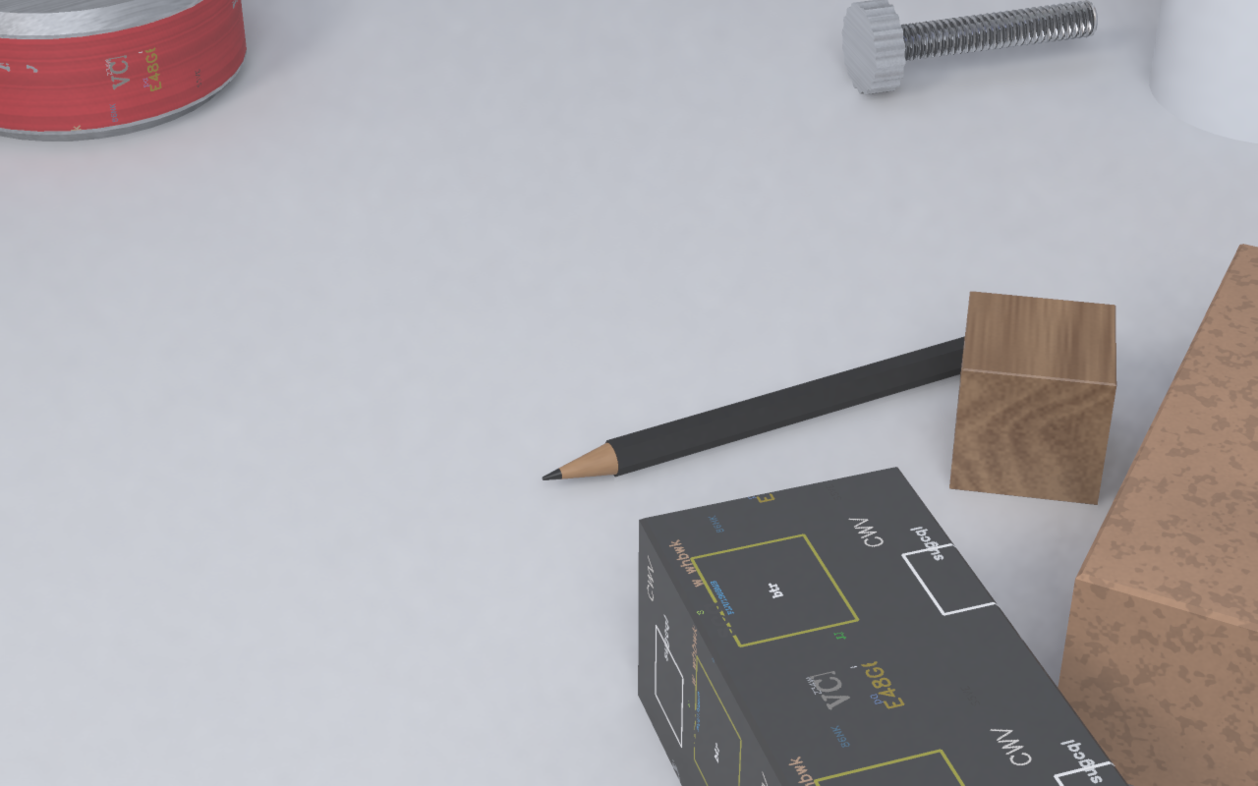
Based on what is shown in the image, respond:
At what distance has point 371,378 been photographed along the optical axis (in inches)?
17.40

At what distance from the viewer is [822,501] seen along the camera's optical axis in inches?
13.46

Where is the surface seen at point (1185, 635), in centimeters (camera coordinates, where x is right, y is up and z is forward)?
(8.6, -3.7, 32.3)

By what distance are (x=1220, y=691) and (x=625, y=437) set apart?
13.2 cm

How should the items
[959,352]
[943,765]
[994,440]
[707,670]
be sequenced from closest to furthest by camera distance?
[943,765]
[707,670]
[994,440]
[959,352]

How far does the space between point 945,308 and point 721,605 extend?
0.535 feet

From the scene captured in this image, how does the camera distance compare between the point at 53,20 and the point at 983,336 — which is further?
the point at 53,20

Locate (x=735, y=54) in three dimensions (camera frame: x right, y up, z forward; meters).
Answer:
(0.029, 0.092, 0.571)

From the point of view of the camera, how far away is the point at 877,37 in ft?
1.76

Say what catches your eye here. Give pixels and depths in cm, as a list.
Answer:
- bolt [893, 43]: 53.6 cm

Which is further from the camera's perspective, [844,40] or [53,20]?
[844,40]

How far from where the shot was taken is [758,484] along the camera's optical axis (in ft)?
1.35

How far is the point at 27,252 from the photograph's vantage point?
0.48 metres

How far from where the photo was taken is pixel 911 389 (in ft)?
1.44

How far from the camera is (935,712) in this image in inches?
11.86

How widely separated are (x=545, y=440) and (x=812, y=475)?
0.05 m

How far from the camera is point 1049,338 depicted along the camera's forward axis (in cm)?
40.3
